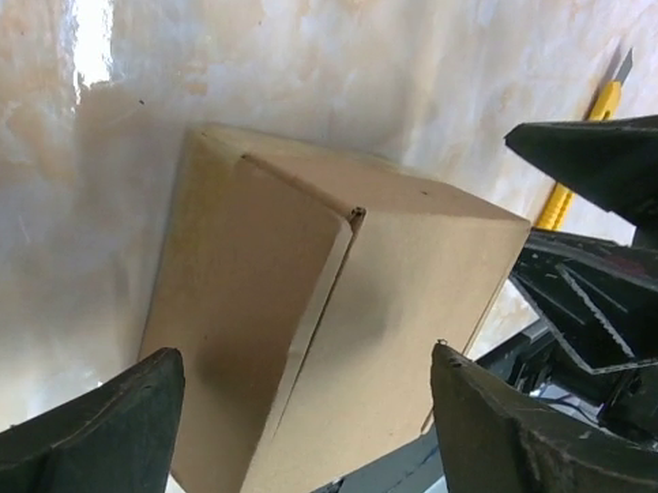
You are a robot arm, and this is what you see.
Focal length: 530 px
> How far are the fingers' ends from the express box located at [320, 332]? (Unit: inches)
0.8
